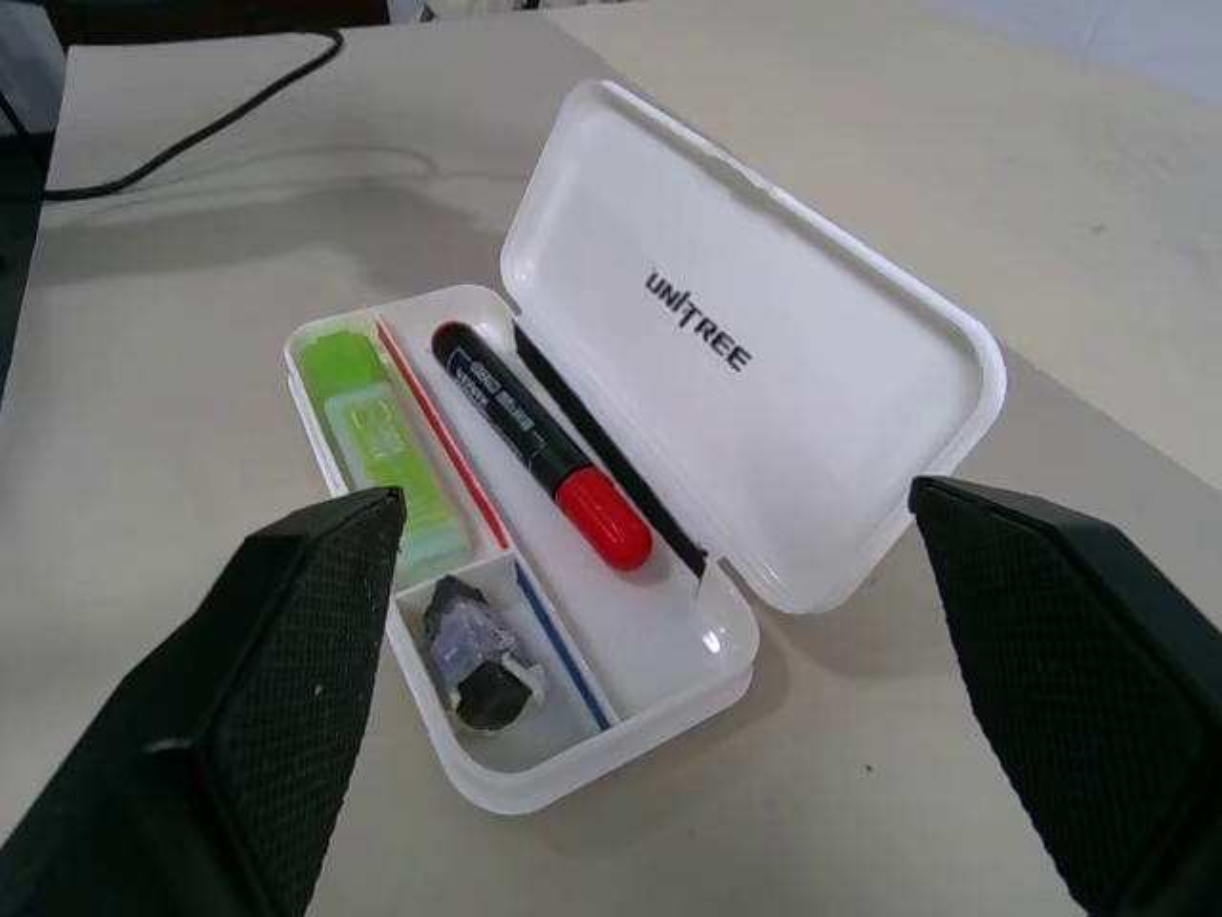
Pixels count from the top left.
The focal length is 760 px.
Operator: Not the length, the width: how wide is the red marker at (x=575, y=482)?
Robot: About 16 millimetres.
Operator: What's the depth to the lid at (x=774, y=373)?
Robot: About 208 millimetres.
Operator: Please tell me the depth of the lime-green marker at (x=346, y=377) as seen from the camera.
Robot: About 266 millimetres.
